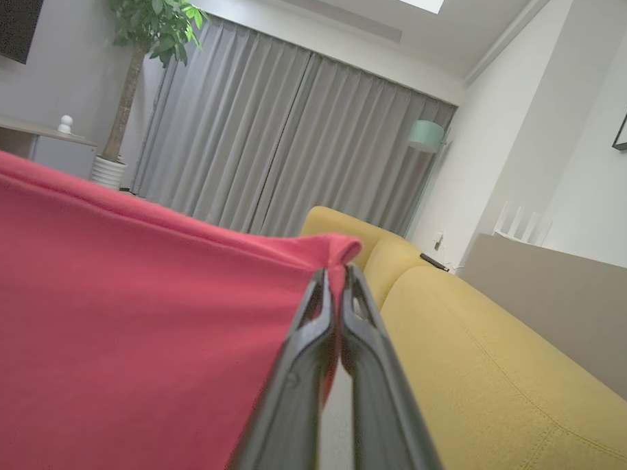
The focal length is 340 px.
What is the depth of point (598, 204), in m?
1.226
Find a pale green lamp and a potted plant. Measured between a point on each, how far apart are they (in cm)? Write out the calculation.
Pale green lamp: at (426, 134), depth: about 284.7 cm
Potted plant: at (158, 18), depth: about 255.5 cm
Gap in the image plane: about 228.9 cm
Depth gap = 284.7 - 255.5 = 29.2 cm
Distance = sqrt(gap in the image plane^2 + depth gap^2) = sqrt(228.9^2 + 29.2^2) = 230.8 cm
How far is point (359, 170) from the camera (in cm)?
344.1
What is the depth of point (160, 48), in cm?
265.1
